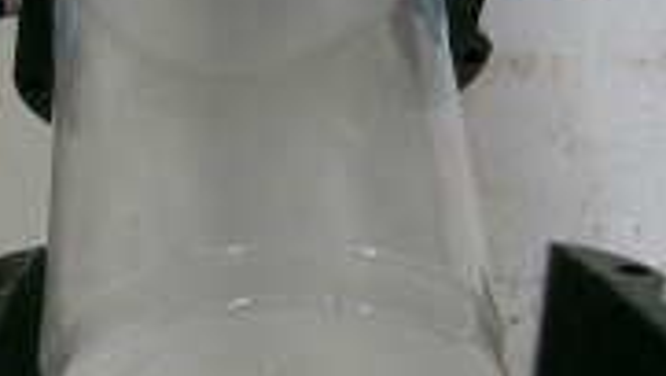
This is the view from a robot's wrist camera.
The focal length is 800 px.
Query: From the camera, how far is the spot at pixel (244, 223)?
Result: That's 7.6 cm.
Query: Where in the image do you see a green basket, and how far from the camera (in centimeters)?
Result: The camera can't see the green basket from here.
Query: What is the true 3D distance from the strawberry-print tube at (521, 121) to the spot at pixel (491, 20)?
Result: I'd need a view that shows the strawberry-print tube, and this one doesn't.
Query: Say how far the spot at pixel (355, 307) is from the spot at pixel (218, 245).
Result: 1.4 cm
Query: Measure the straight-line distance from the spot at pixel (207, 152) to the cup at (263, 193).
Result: About 0.7 cm, straight-line.
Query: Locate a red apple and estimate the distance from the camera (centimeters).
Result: There isn't a red apple in this view.
